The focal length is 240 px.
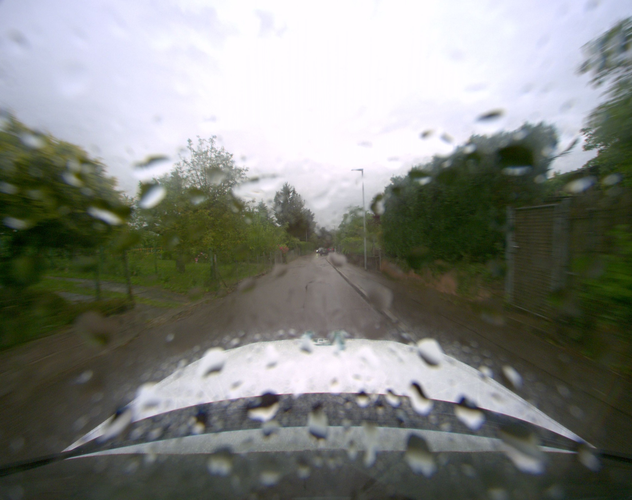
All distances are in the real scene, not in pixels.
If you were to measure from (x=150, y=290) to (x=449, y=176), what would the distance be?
28.4ft

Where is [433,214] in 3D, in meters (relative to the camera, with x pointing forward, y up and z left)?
(5.78, 0.81, -2.78)

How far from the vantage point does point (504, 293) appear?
4336 mm

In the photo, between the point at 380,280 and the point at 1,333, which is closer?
the point at 1,333

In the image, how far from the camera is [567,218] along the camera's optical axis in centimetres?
321

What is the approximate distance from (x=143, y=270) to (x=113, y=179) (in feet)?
19.1

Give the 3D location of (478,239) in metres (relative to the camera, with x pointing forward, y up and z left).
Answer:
(4.61, 0.18, -3.07)

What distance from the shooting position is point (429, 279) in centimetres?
683

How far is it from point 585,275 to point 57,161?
6.29m

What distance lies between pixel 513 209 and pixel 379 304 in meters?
3.33

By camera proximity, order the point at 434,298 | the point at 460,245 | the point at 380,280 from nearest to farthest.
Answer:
1. the point at 460,245
2. the point at 434,298
3. the point at 380,280

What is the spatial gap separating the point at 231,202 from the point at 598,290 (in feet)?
32.0

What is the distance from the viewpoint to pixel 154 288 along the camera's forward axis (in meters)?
7.58

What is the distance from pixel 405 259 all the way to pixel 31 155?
851 cm

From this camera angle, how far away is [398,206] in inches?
292

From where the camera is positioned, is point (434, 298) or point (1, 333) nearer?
point (1, 333)

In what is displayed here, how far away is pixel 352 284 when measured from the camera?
9.90 meters

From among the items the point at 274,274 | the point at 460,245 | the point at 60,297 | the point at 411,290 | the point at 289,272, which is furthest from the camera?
the point at 289,272

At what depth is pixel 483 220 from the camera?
4.37 m

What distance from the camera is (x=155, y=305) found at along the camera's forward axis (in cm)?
596

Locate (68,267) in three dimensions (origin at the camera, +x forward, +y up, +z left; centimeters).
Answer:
(856, -69, 910)

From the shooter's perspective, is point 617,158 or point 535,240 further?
point 535,240

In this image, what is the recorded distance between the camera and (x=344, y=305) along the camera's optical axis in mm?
6134
